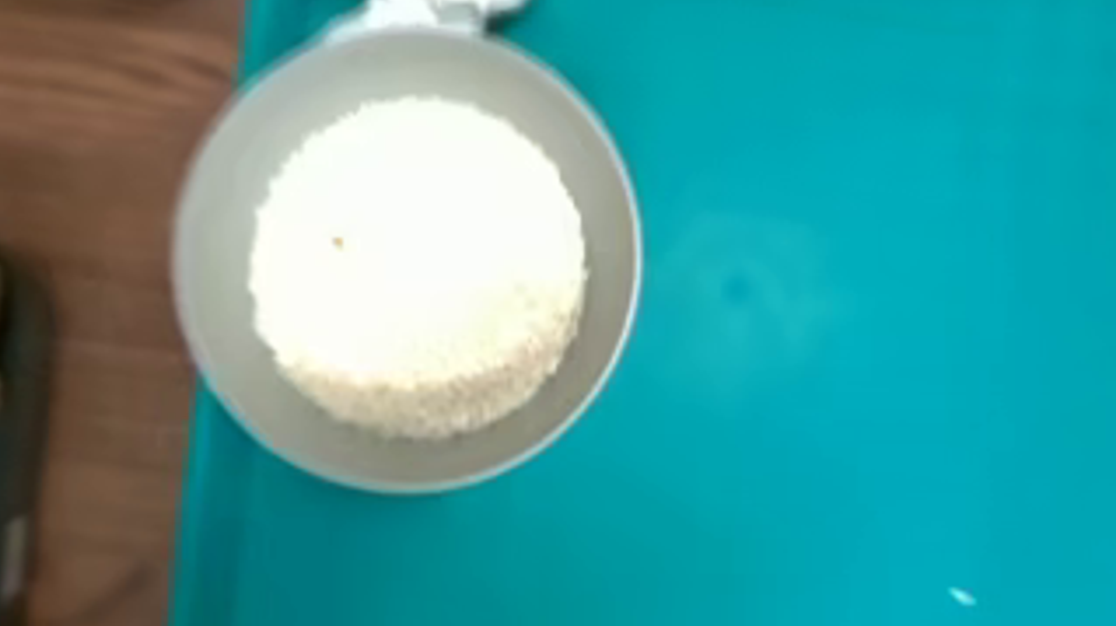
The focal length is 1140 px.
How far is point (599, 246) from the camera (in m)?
0.31
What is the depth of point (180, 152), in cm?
34.2
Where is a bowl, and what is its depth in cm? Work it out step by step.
Pixel: (376, 68)
Edge pixels: (173, 262), (638, 262)
Size in pixels = 638 - 173 = 465 px
Physical size ~ 12.1 cm
Depth = focal length * physical size / size in pixels = 1140 * 12.1 / 465 = 29.7 cm
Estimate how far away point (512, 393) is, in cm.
32.6
